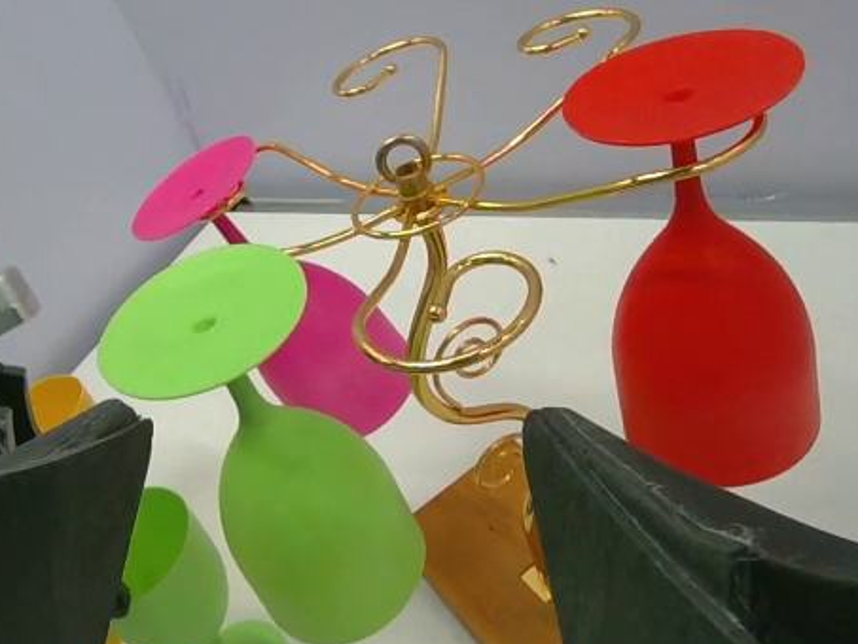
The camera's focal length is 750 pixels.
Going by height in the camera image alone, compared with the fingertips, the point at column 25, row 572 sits lower.
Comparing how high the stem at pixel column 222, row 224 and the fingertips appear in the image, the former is higher.
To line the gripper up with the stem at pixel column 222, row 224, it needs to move 2.3 inches to the left.
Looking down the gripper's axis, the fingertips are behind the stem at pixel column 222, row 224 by 7.8 inches.
